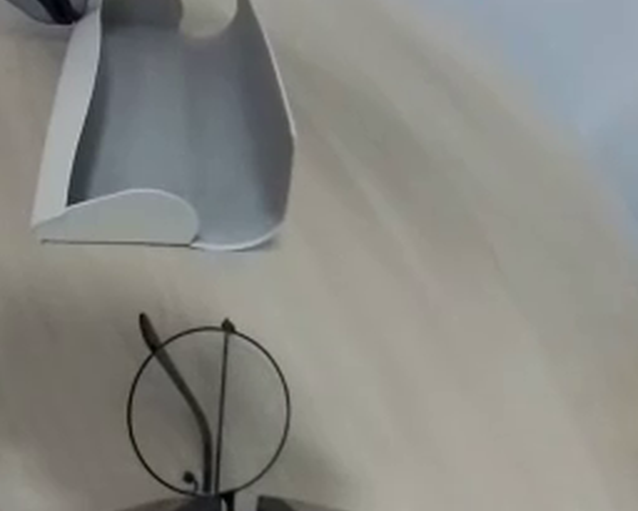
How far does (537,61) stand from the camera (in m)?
0.810

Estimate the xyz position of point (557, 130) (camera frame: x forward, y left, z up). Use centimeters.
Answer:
(53.9, -35.7, 19.0)

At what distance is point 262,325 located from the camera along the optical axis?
0.494ft

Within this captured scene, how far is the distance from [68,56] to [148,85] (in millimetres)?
44

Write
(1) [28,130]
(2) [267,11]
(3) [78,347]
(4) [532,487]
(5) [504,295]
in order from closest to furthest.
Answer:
(3) [78,347] < (1) [28,130] < (4) [532,487] < (5) [504,295] < (2) [267,11]

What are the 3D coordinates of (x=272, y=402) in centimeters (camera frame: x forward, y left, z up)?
(13.7, 1.6, -5.6)

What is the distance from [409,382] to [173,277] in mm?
119

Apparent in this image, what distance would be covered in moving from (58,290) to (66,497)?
73 millimetres

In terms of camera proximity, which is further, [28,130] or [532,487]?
[532,487]

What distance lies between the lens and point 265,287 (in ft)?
0.523

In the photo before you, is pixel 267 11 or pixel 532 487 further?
pixel 267 11

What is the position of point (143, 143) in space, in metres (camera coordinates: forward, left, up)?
(0.162, 0.079, 0.055)

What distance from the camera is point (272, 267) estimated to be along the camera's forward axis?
166mm

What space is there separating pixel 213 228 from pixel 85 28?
0.439ft

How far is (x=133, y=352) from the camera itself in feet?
0.390

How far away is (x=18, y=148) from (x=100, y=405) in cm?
11.9

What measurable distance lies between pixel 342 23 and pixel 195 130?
9.54 inches

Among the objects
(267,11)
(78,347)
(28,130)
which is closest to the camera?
(78,347)

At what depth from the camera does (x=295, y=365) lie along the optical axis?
149 millimetres

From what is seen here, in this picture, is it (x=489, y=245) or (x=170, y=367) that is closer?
(x=170, y=367)

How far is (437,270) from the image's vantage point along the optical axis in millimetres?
222

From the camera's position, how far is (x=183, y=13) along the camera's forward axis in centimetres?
23.8

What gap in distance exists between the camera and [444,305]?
212 millimetres
